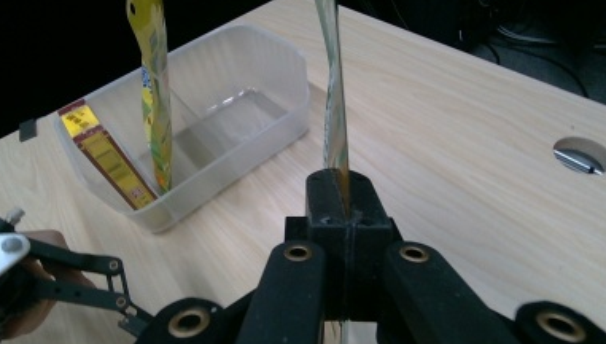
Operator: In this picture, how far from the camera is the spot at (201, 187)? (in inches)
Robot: The spot at (201, 187) lies at roughly 13.2 inches from the camera.
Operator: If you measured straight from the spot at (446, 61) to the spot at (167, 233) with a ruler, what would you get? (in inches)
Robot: The estimated distance from the spot at (167, 233) to the spot at (446, 61) is 16.0 inches.
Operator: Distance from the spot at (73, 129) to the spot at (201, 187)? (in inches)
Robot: As the crow flies, the spot at (201, 187) to the spot at (73, 129) is 4.6 inches.
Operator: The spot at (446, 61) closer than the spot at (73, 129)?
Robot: no
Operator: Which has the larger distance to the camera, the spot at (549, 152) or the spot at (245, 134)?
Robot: Of the spot at (549, 152) and the spot at (245, 134), the one with the larger depth is the spot at (245, 134).
